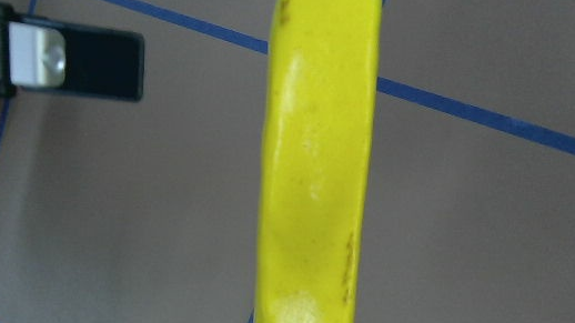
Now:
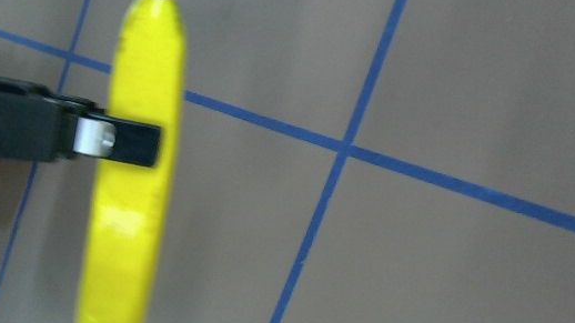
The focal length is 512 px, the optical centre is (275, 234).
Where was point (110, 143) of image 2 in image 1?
moved
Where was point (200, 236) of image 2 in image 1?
[192, 175]
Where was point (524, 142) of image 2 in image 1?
[557, 66]
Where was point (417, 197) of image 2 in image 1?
[434, 129]
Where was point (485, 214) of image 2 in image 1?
[509, 148]
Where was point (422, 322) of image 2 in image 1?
[435, 266]
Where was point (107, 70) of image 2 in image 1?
out of view
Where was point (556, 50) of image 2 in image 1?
out of view
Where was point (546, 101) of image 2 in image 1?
out of view
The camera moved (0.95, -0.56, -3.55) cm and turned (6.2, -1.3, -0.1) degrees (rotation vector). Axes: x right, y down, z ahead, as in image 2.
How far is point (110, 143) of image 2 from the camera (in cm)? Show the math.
Match in image 1: it moved, so can't triangulate
Estimated depth ≈ 25.6 cm
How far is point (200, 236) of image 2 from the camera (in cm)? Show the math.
Match in image 1: (192, 175)
Lens distortion: small
Corrected for the turn = (192, 175) rotated by (-6.2, 1.3, 0.1) degrees = (204, 231)
Disparity in y = 231 − 236 = -5 px, too small to triangulate
Estimated depth ≈ 51.3 cm
